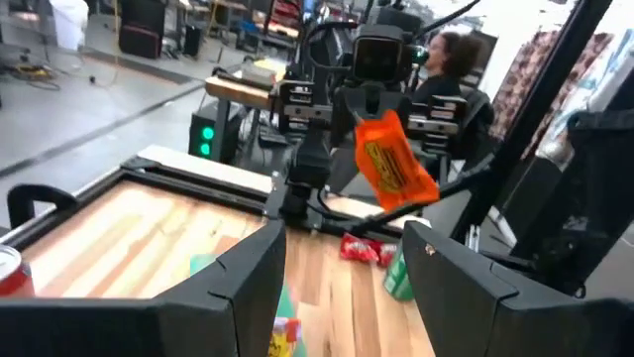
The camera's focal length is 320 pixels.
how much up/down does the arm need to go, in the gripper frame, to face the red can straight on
Down by 0.137 meters
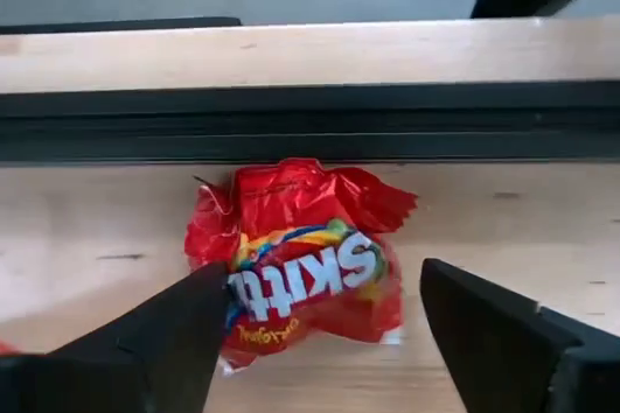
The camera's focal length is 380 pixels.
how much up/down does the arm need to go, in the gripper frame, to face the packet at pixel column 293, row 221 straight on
Up by 0.017 meters
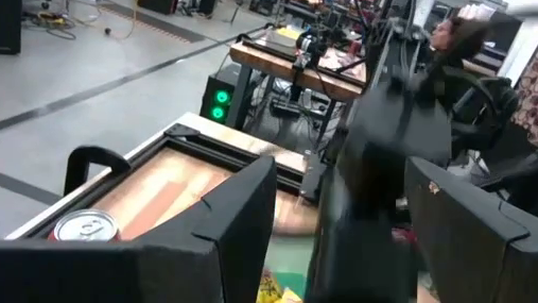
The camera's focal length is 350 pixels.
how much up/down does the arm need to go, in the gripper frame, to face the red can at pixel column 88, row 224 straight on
Down by 0.172 meters
